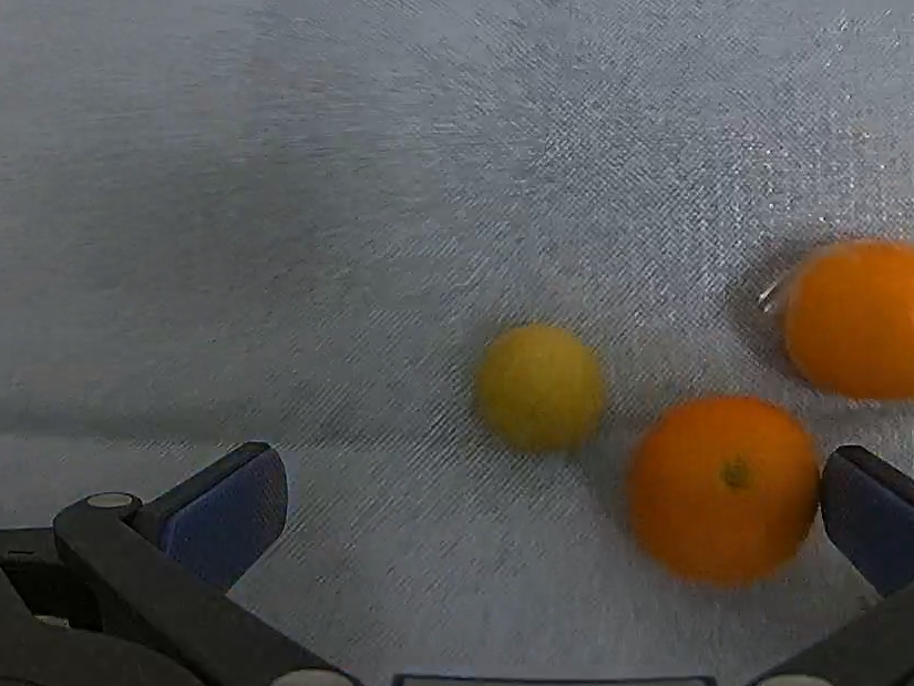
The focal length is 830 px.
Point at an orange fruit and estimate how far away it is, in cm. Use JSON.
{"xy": [726, 474], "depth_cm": 14.2}
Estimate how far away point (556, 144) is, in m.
0.184
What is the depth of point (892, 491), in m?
0.111
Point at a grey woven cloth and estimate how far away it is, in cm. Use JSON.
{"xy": [104, 160], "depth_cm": 18.2}
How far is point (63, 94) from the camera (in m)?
0.187
